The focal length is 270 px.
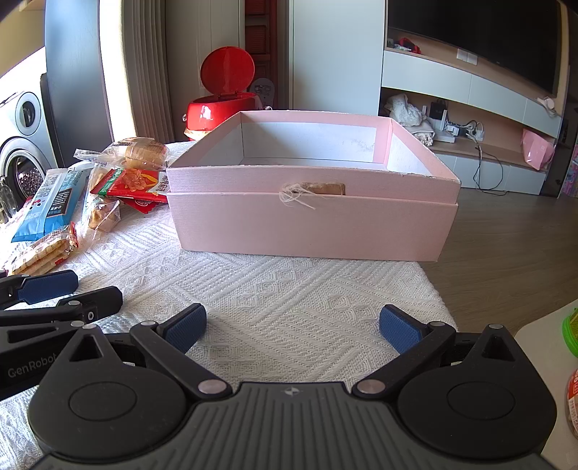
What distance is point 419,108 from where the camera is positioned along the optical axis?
1.434 m

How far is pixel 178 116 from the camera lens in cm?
96.5

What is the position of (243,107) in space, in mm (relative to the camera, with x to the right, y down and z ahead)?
(-143, -406, 721)

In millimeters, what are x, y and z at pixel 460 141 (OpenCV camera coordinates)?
(1160, -703, 1499)

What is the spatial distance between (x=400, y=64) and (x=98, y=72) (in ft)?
4.260

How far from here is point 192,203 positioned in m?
0.170

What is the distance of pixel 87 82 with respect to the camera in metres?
0.578

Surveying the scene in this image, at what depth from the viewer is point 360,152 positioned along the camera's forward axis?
1.082 ft

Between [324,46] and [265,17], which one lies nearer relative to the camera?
[324,46]

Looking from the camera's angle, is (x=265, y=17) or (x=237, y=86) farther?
(x=265, y=17)

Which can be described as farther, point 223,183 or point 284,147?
point 284,147

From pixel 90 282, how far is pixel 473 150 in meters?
1.964

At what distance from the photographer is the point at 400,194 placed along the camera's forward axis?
0.154m

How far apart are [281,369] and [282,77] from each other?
1386 millimetres

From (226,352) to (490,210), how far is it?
1.793 metres

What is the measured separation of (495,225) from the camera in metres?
1.239

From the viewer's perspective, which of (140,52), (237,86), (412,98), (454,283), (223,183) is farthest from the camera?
(412,98)

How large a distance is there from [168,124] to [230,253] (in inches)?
37.44

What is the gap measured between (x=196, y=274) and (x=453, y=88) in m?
1.615

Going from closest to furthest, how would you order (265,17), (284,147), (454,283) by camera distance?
(284,147), (454,283), (265,17)

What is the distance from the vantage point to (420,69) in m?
1.059

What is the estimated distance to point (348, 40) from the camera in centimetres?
96.5

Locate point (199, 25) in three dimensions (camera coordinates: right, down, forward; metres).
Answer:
(-0.368, -0.874, 0.766)
